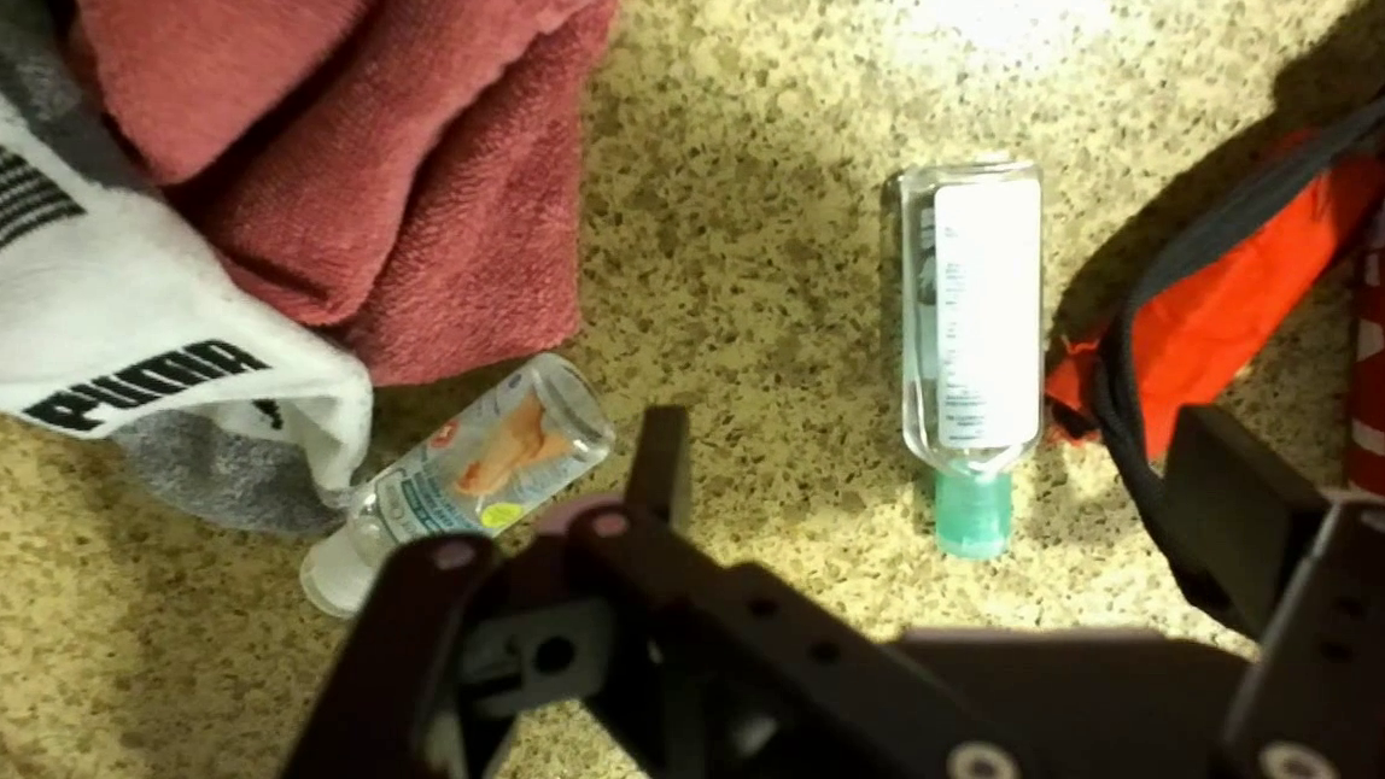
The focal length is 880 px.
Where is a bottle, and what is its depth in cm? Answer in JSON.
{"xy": [529, 437], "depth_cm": 23.5}
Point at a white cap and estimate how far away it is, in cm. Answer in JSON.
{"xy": [335, 572], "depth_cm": 25.3}
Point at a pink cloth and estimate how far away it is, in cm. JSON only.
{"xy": [346, 53], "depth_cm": 20.2}
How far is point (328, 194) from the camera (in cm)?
20.5
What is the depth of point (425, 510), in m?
0.241
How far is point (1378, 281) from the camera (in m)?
0.252
